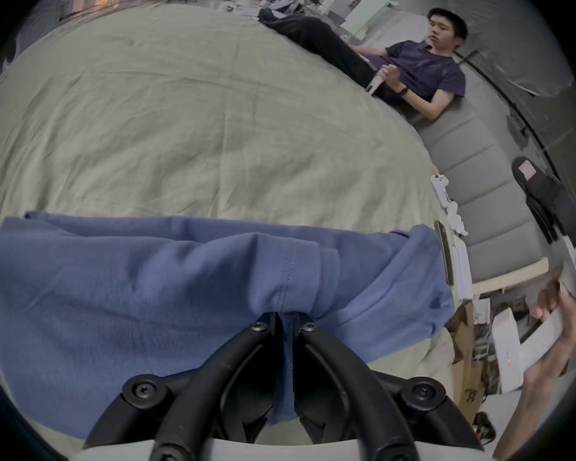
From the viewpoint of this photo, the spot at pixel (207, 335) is 96 mm away.
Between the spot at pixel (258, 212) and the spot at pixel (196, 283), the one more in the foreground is the spot at pixel (196, 283).
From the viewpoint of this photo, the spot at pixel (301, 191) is 172 mm away.
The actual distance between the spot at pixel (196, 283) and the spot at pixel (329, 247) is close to 93 mm.
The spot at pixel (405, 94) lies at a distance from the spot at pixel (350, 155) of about 678 mm.
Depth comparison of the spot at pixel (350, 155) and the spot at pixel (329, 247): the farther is the spot at pixel (350, 155).
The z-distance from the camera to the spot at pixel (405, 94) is 550 mm.
